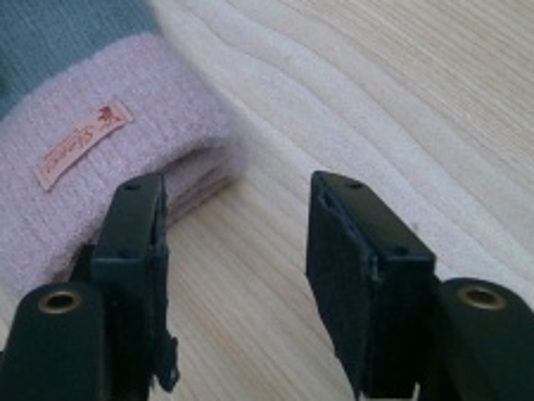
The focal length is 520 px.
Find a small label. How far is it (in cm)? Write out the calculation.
Pixel: (112, 115)
Edges: (38, 179), (123, 106)
Apparent span = sqrt((123 - 38)^2 + (179 - 106)^2) = 112 px
True span ≈ 3.2 cm
Distance from the camera = focal length * true span / apparent span = 520 * 3.2 / 112 = 14.9 cm
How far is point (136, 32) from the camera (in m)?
0.190
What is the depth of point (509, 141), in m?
0.176
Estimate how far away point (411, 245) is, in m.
0.074
